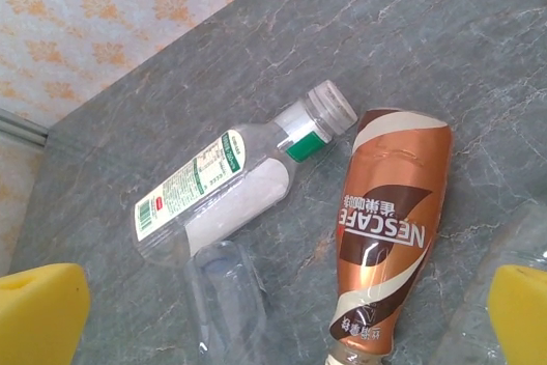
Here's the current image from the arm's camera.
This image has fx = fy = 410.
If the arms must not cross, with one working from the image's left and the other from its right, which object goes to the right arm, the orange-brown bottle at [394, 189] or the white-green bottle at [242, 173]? the orange-brown bottle
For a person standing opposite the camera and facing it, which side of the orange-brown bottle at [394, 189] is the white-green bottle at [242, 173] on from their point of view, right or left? right
